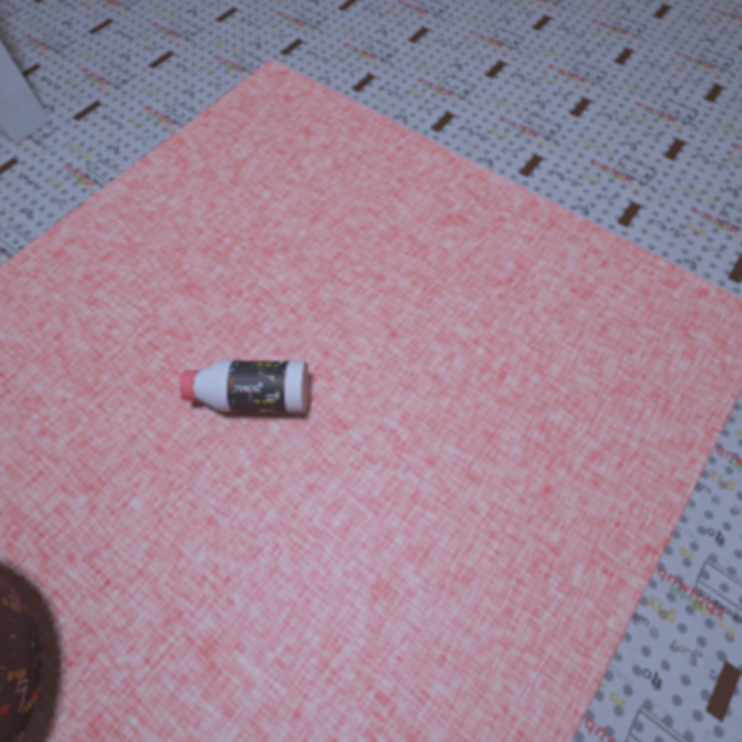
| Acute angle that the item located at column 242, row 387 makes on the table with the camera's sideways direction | 2° |
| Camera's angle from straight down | 25° |
